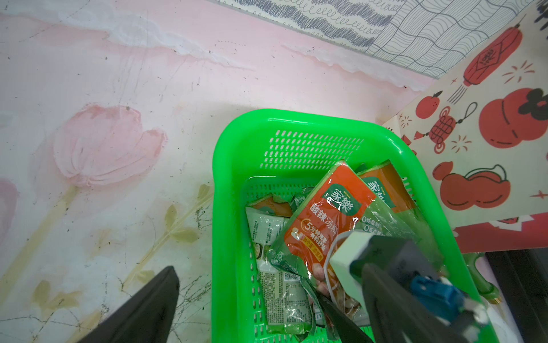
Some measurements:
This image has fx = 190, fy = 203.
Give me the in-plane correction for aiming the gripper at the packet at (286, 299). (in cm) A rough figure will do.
You'd go 2 centimeters to the right and 12 centimeters down.
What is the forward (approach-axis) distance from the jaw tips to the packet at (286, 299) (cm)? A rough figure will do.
6 centimeters along the approach axis.
